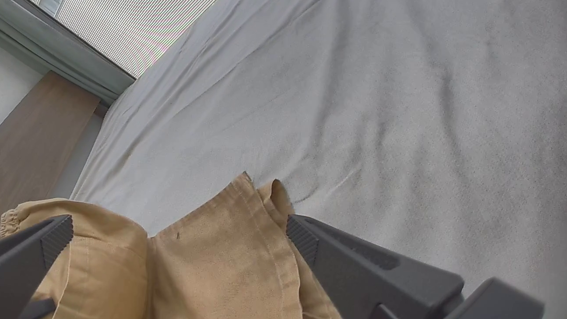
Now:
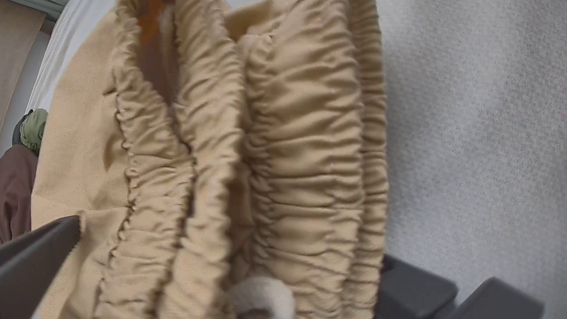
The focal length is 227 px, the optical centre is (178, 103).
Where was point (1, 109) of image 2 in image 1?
[48, 183]
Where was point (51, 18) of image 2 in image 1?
[105, 104]
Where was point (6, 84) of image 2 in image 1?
[57, 160]
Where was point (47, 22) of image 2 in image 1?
[100, 106]
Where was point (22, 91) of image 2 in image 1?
[71, 169]
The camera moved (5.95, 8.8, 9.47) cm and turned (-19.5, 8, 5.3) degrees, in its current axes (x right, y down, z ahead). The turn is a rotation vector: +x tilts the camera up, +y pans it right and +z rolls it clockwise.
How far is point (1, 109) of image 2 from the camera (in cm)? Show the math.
Same point in image 1: (48, 183)
Lens distortion: too large to triangulate
Estimated depth ≈ 85.9 cm
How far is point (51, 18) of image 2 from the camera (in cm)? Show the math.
Same point in image 1: (105, 104)
Lens distortion: too large to triangulate
Estimated depth ≈ 122.1 cm
